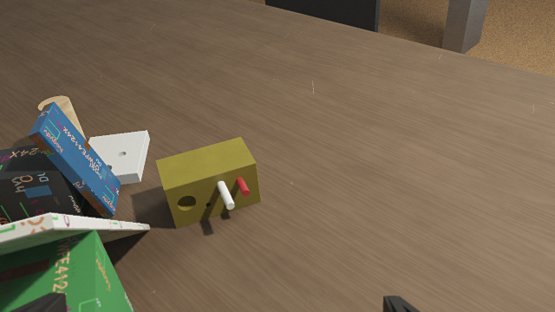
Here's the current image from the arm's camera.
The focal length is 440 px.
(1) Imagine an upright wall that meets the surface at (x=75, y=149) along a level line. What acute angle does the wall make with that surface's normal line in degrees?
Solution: 74
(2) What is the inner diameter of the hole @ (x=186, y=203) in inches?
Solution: 0.6
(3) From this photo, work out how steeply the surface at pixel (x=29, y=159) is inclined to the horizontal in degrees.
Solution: 0
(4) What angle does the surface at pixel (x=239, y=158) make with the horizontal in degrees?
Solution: 0
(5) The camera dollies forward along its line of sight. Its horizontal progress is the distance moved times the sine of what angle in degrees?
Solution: 53
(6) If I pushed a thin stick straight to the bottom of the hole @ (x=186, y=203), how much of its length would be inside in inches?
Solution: 0.3
